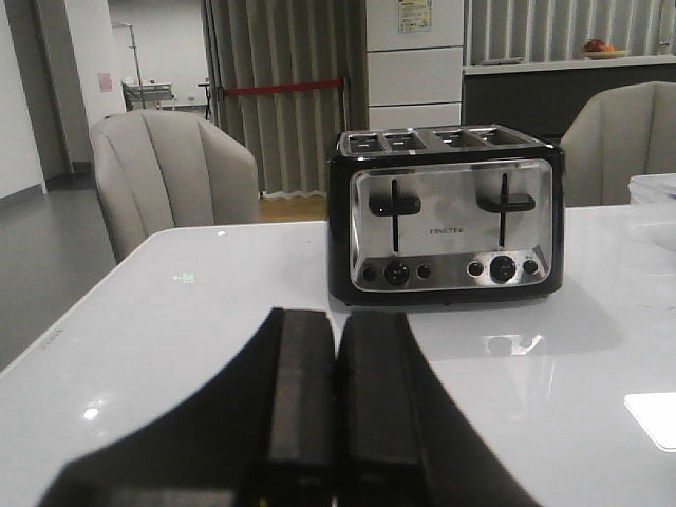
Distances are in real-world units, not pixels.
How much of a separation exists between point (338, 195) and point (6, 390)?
368 millimetres

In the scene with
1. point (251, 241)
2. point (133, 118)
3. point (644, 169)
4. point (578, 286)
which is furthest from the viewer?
point (644, 169)

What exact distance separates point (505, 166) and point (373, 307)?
0.698ft

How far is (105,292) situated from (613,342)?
608mm

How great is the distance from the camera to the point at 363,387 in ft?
0.283

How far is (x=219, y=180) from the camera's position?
1671 mm

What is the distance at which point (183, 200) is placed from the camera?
163.4cm

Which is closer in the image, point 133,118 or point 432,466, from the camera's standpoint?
point 432,466

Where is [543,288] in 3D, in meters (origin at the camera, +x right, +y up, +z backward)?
(0.226, -0.065, -0.575)

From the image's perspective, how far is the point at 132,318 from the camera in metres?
0.615

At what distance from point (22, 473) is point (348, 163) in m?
0.387

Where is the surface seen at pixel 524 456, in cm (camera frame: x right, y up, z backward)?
(13.1, -16.0, -36.8)

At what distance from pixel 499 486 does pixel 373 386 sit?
0.026 meters

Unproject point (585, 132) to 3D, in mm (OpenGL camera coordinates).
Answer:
(765, 302, -1618)

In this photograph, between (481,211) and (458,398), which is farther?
(481,211)

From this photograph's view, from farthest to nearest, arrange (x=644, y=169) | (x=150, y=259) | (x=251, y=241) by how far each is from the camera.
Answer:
(x=644, y=169), (x=251, y=241), (x=150, y=259)

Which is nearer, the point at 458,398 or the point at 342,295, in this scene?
the point at 458,398

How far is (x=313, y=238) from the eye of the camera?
862 millimetres

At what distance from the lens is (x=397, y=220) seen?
1.838ft

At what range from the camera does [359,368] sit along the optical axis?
0.091 meters

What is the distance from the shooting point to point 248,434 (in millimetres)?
72

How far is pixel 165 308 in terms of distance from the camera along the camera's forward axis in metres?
0.635

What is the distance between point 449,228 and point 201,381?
0.297 metres
